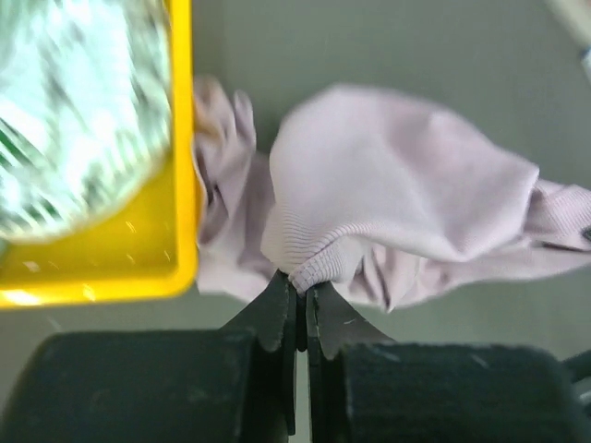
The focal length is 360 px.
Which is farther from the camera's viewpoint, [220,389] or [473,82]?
[473,82]

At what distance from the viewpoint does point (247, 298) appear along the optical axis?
0.918ft

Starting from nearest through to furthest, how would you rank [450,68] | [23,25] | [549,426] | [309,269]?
[549,426] → [309,269] → [23,25] → [450,68]

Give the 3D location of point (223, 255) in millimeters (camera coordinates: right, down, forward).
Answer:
(-55, 24, 258)

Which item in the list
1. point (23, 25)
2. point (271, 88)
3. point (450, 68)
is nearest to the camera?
point (23, 25)

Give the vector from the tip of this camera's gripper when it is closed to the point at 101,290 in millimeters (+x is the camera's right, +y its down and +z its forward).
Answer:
(-120, 22, 65)

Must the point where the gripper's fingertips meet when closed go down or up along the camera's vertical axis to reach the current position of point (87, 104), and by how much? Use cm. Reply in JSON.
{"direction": "up", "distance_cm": 9.2}

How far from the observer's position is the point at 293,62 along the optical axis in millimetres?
323

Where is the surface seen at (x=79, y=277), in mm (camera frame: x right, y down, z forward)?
(-146, 37, 237)

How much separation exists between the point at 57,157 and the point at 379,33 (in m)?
0.298

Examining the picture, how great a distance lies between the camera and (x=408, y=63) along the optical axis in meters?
0.353

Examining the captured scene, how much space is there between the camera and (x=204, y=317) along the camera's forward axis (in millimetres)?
286

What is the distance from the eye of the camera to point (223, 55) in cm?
30.8

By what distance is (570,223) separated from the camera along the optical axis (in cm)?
21.7

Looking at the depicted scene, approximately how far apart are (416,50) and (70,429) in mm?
400

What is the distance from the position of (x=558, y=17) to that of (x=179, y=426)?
0.545m

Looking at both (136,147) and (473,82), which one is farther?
(473,82)

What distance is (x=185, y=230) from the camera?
0.229m

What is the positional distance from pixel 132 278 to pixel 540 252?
0.257 metres

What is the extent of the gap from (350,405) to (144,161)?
255mm

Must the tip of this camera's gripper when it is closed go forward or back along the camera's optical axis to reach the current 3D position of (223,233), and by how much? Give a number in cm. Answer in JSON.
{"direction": "forward", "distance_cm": 9.9}

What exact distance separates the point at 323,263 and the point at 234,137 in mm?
165

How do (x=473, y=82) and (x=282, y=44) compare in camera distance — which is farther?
(x=473, y=82)

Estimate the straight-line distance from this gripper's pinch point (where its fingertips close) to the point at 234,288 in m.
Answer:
0.140

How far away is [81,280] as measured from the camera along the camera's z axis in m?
0.221

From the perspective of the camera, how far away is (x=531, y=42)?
15.52 inches

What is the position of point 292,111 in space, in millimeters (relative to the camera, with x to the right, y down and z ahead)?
(-7, -98, 319)
